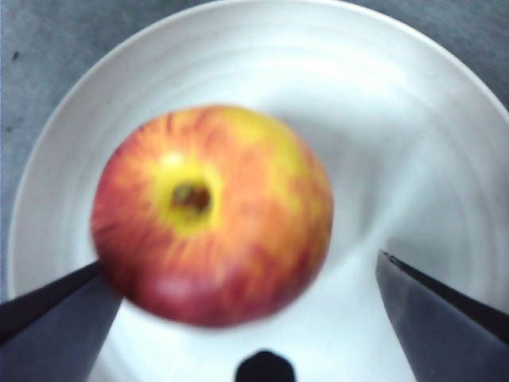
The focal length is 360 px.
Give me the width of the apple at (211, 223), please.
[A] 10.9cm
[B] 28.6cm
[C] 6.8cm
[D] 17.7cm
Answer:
[C]
